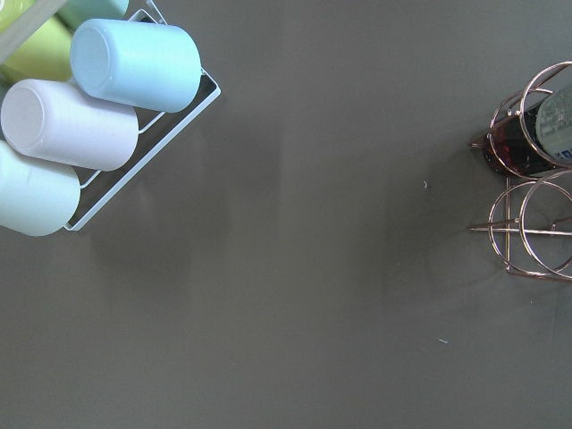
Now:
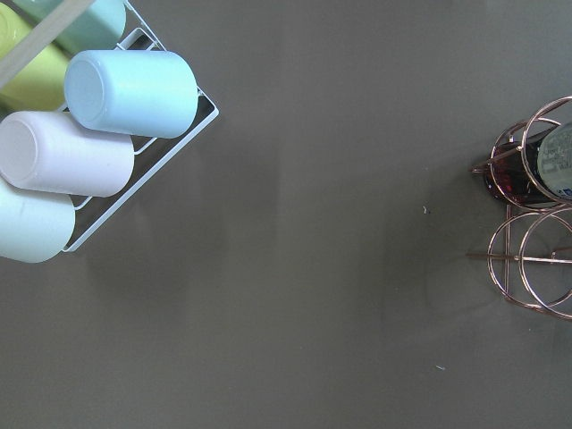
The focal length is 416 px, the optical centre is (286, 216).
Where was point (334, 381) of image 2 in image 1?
[338, 355]
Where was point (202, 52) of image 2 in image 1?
[204, 33]
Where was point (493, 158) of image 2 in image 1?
[492, 127]
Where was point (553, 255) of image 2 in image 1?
[553, 227]
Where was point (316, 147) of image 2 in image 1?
[317, 124]
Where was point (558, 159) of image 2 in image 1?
[555, 121]
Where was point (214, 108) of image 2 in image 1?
[216, 87]
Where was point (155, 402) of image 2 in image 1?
[160, 379]
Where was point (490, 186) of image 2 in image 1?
[489, 159]
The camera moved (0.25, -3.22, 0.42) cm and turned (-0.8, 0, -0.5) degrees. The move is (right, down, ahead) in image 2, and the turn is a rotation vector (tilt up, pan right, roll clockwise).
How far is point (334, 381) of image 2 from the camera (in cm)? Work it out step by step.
Same point in image 1: (338, 355)
Lens distortion: small
Without the rotation = (338, 355) rotated by (0.8, 0, 0.5) degrees = (337, 349)
Shift in y = 349 - 381 = -32 px
Pixels from centre = 349 - 216 = 133 px
Depth = (focal length * move down - pixels from centre * move ahead) / shift = (416 * (-3.22) - 133 * 0.42) / (-32) = (-1339.52 - 55.86) / (-32) = -1395.38 / (-32) = 43.6 cm
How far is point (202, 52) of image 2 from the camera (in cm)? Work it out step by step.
Same point in image 1: (204, 33)
Lens distortion: small
Without the rotation = (204, 33) rotated by (0.8, 0, 0.5) degrees = (205, 25)
Shift in y = 25 - 52 = -27 px
Pixels from centre = 25 - 216 = -191 px
Depth = (focal length * move down - pixels from centre * move ahead) / shift = (416 * (-3.22) - (-191) * 0.42) / (-27) = (-1339.52 - (-80.22)) / (-27) = -1259.3 / (-27) = 46.6 cm
